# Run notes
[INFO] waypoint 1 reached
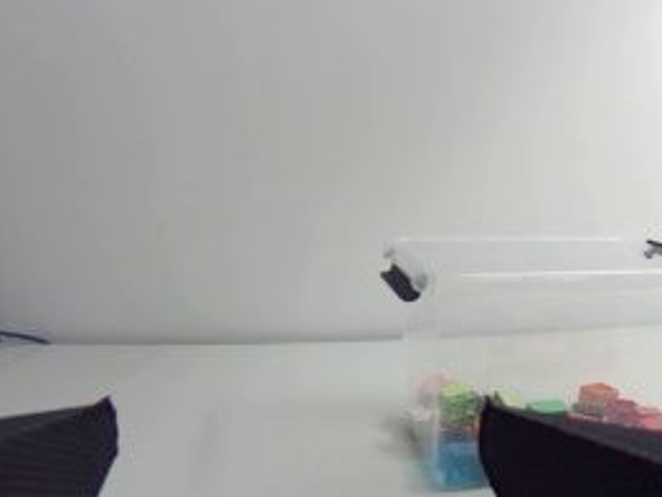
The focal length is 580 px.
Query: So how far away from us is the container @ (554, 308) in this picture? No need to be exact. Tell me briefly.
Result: Measured from the camera, the container @ (554, 308) is 388mm away.
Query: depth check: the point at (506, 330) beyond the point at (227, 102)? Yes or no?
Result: No
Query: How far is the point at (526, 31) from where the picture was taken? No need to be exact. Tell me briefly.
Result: The scene depth at the point at (526, 31) is 780mm.
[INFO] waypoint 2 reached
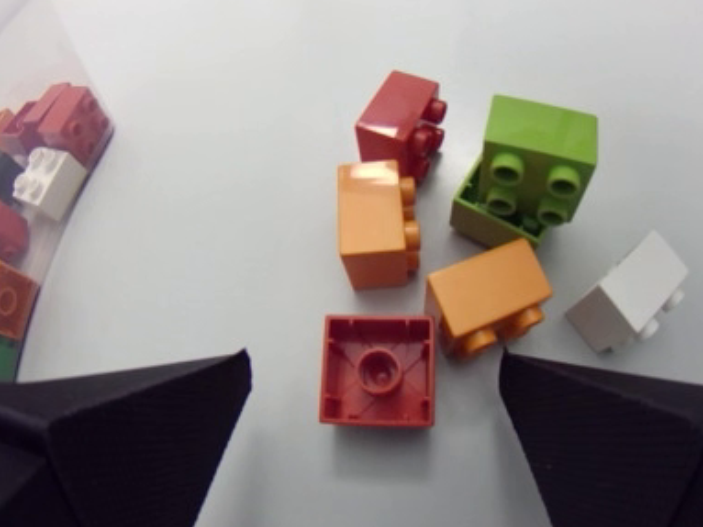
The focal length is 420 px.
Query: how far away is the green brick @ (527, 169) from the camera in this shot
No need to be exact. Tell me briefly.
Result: The green brick @ (527, 169) appears at a camera distance of 103mm.
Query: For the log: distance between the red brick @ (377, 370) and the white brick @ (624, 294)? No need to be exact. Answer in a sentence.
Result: The Euclidean distance from the red brick @ (377, 370) to the white brick @ (624, 294) measures 77mm.
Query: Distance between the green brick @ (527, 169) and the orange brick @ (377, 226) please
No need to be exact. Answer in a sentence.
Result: Between the green brick @ (527, 169) and the orange brick @ (377, 226), the distance is 46mm.
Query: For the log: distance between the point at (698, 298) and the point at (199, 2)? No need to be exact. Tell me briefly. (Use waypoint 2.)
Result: The point at (698, 298) and the point at (199, 2) are 342mm apart.
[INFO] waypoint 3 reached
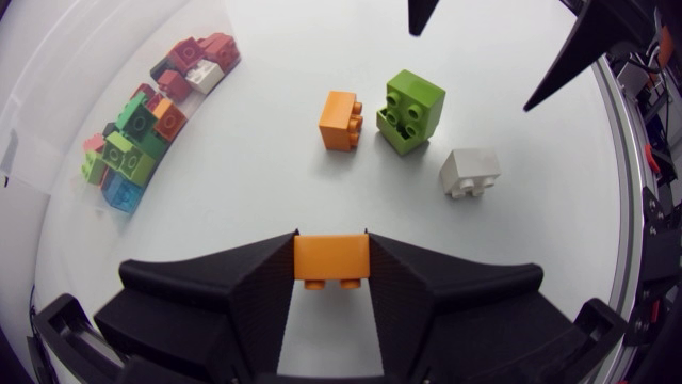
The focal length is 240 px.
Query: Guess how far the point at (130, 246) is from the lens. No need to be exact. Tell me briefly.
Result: The point at (130, 246) is at a depth of 173mm.
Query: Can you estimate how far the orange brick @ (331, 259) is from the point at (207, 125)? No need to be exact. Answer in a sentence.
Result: The orange brick @ (331, 259) lies at a distance from the point at (207, 125) of about 190mm.
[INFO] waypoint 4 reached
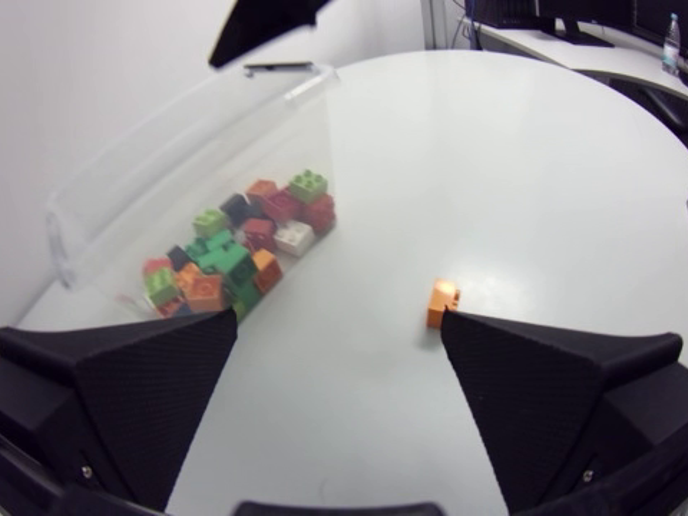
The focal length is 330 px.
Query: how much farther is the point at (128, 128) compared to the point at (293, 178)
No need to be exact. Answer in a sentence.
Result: The difference in camera distance, the point at (128, 128) minus the point at (293, 178), is 179mm.
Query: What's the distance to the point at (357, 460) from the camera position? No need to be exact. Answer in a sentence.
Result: Along the camera's viewing axis, the point at (357, 460) is 216mm out.
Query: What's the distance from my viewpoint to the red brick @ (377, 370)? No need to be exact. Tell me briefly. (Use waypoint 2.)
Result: The camera is separated from the red brick @ (377, 370) by 120mm.
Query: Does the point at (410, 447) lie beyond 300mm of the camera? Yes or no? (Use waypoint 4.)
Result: No
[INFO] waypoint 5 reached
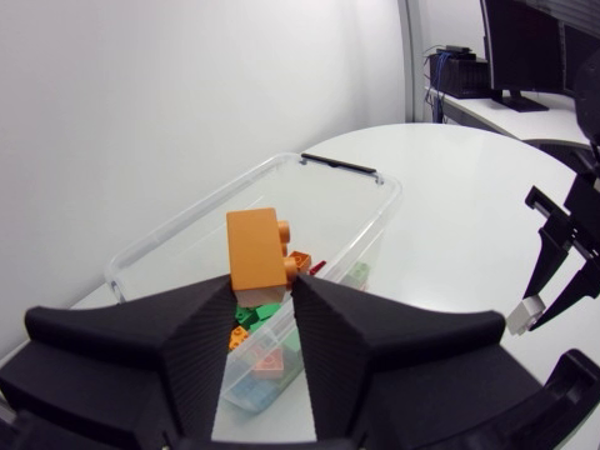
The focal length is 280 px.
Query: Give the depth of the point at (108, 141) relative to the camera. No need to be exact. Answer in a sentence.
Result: From where the picture was taken, the point at (108, 141) is about 401mm away.
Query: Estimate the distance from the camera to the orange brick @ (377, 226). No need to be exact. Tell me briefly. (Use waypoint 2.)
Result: The orange brick @ (377, 226) is at a depth of 119mm.
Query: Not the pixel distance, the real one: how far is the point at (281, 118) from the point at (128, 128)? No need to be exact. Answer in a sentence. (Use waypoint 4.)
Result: The distance separating the point at (281, 118) and the point at (128, 128) is roughly 445mm.
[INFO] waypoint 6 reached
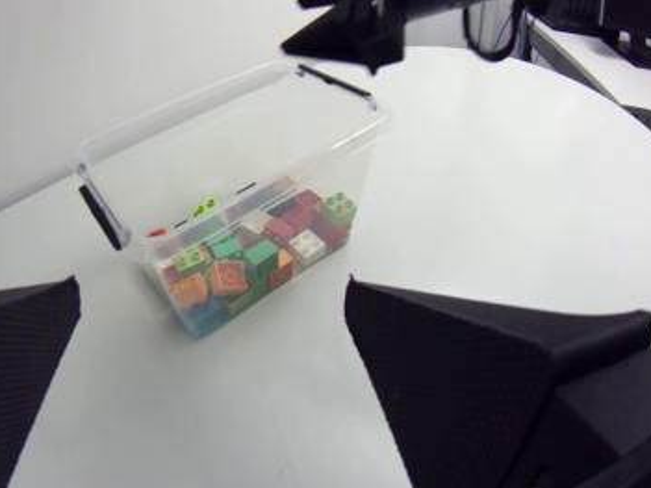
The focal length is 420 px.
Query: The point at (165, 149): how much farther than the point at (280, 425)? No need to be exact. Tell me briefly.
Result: Depth-wise, the point at (165, 149) exceeds the point at (280, 425) by 61mm.
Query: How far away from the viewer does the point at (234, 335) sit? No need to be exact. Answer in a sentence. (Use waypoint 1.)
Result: Relative to the camera, the point at (234, 335) sits at a depth of 806mm.
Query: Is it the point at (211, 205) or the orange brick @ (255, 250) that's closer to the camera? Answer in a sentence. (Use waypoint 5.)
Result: Comparing how far the point at (211, 205) and the orange brick @ (255, 250) are from the camera, the nearer is the orange brick @ (255, 250).
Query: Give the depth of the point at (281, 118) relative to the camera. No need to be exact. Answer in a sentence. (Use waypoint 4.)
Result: By my estimate, the point at (281, 118) is 223mm from the camera.
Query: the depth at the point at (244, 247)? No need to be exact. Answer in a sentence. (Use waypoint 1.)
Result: In camera coordinates, the point at (244, 247) has a depth of 789mm.
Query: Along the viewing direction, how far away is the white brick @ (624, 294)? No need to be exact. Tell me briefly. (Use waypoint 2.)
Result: The scene depth at the white brick @ (624, 294) is 102mm.
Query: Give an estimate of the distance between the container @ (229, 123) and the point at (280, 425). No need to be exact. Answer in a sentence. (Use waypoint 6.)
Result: Measured point to point, the container @ (229, 123) and the point at (280, 425) are 339mm apart.
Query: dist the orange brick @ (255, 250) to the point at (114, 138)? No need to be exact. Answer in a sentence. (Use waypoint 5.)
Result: The direct distance between the orange brick @ (255, 250) and the point at (114, 138) works out to 470mm.
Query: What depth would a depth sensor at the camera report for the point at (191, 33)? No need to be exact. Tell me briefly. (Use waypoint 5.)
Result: The depth of the point at (191, 33) is 442mm.
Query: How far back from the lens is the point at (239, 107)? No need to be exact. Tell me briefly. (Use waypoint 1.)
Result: The scene depth at the point at (239, 107) is 758mm.
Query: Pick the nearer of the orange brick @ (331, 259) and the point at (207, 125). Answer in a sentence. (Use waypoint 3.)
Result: Of the point at (207, 125) and the orange brick @ (331, 259), the one nearer the lens is the orange brick @ (331, 259).
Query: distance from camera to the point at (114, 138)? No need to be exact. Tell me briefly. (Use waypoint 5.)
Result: Measured from the camera, the point at (114, 138) is 408mm away.
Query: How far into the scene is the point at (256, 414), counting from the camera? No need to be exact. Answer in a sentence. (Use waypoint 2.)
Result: The distance between the lens and the point at (256, 414) is 134mm.
